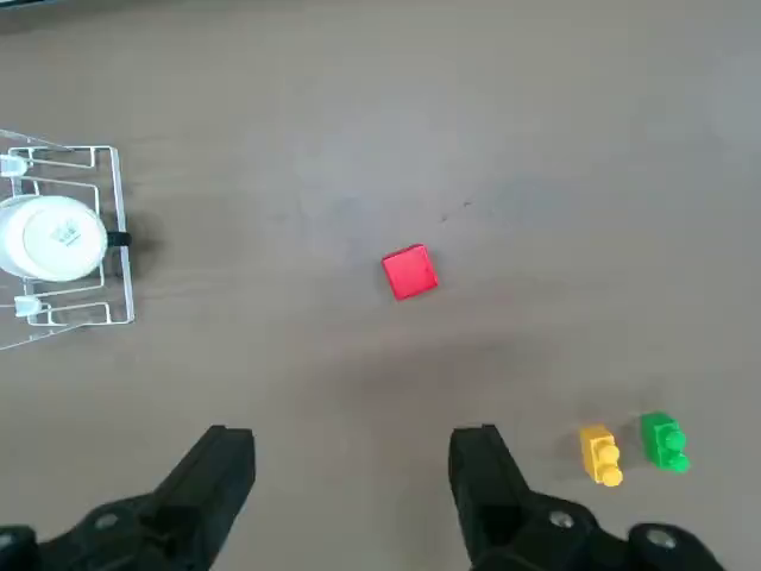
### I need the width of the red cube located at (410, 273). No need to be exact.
5 centimetres.

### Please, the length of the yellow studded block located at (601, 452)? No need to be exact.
8 centimetres.

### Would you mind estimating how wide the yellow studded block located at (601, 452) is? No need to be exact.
5 centimetres.

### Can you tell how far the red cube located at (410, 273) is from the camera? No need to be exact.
55 centimetres.

